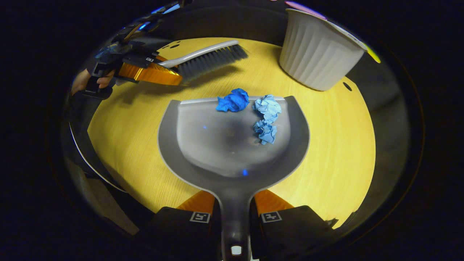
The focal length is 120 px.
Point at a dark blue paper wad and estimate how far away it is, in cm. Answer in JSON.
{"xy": [233, 101], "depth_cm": 17.4}
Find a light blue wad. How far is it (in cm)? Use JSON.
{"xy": [266, 117], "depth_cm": 16.9}
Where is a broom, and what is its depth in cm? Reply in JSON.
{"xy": [206, 59], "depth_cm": 16.3}
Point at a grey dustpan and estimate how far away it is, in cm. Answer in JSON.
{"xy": [217, 145], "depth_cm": 17.0}
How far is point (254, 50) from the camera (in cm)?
31.4
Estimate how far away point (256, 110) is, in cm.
18.2
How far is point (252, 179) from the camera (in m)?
0.14
